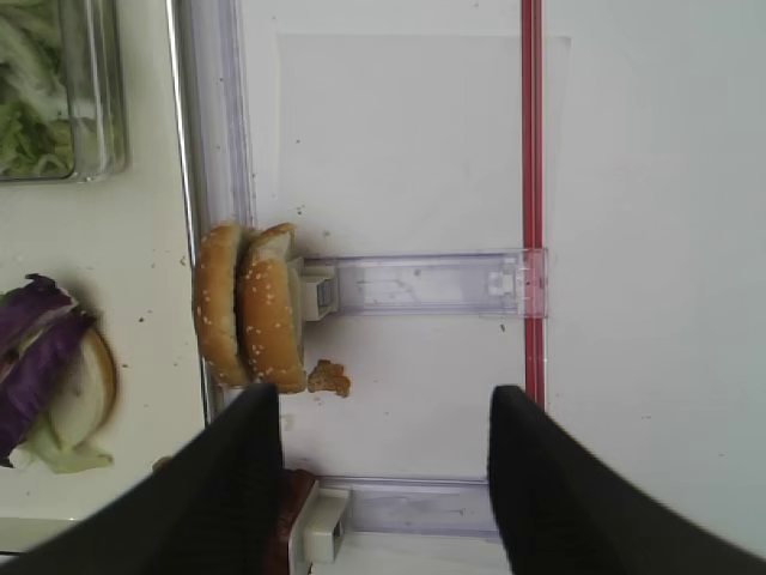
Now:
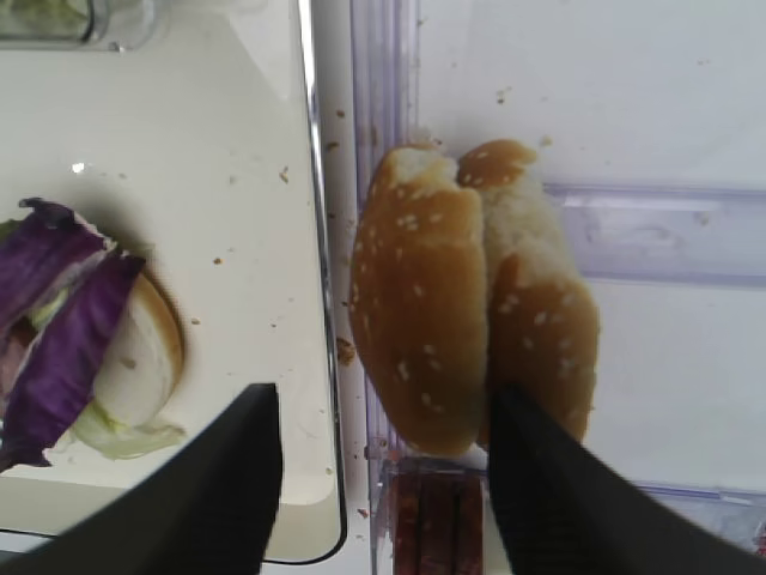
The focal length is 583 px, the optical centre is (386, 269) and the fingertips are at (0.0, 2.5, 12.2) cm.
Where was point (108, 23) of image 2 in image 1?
[82, 167]
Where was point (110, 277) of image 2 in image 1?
[72, 324]
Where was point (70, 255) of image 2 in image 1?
[49, 306]
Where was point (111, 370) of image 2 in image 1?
[64, 397]
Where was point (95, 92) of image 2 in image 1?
[78, 217]
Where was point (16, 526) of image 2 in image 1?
out of view
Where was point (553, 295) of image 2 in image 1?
[264, 265]
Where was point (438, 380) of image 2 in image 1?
[209, 306]
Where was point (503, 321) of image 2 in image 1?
[246, 283]
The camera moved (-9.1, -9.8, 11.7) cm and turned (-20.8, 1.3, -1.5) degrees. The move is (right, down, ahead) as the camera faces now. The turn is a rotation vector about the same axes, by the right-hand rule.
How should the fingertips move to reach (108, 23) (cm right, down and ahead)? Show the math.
In image 1: (82, 167)
Lens distortion: small
Without the rotation = (82, 167) rotated by (20.8, -1.3, 1.5) degrees = (24, -91)
Shift in y = -91 − 23 = -114 px
Pixels from centre = -91 − 269 = -360 px
Depth = (focal length × move down − pixels from centre × move ahead) / shift = (583 × (-9.8) − (-360) × 11.7) / (-114) = (-5713.4 − (-4212)) / (-114) = -1501.4 / (-114) = 13.2 cm
Right of the camera = (x − centre x) × depth / focal length = (108 − 386) × 13.2 / 583 = -6.3 cm
Down from the camera = (y − centre y) × depth / focal length = (23 − 269) × 13.2 / 583 = -5.6 cm
Offset = (right, down, depth) − fingertips = (-6.3, -5.6, 13.2) − (0.0, 2.5, 12.2) = (-6.3, -8.1, 1.0) cm
Between the fingers? no
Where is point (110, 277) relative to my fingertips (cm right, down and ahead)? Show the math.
In image 1: (72, 324)
Lens distortion: small
Without the rotation = (72, 324) rotated by (20.8, -1.3, 1.5) degrees = (44, 99)
Shift in y = 99 − 277 = -178 px
Pixels from centre = 99 − 269 = -170 px
Depth = (focal length × move down − pixels from centre × move ahead) / shift = (583 × (-9.8) − (-170) × 11.7) / (-178) = (-5713.4 − (-1989)) / (-178) = -3724.4 / (-178) = 20.9 cm
Right of the camera = (x − centre x) × depth / focal length = (110 − 386) × 20.9 / 583 = -9.9 cm
Down from the camera = (y − centre y) × depth / focal length = (277 − 269) × 20.9 / 583 = 0.3 cm
Offset = (right, down, depth) − fingertips = (-9.9, 0.3, 20.9) − (0.0, 2.5, 12.2) = (-9.9, -2.2, 8.7) cm
Between the fingers? no
